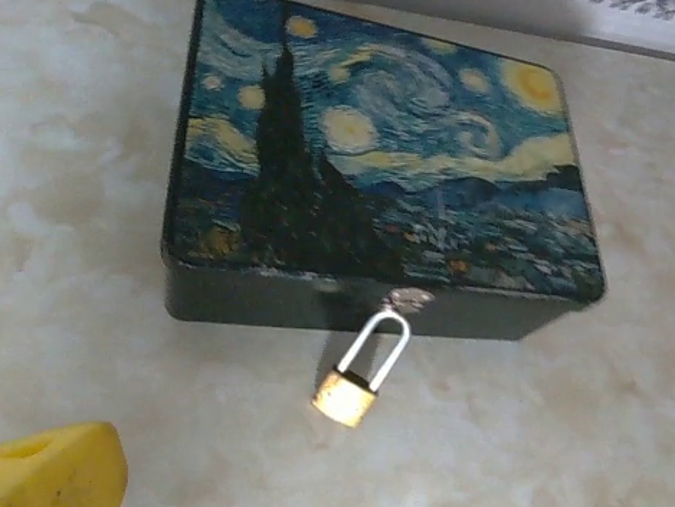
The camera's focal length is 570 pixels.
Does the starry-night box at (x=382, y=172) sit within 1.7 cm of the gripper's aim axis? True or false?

False

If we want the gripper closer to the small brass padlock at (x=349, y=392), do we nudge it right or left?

Left

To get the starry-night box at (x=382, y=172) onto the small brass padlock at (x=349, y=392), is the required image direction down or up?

Down

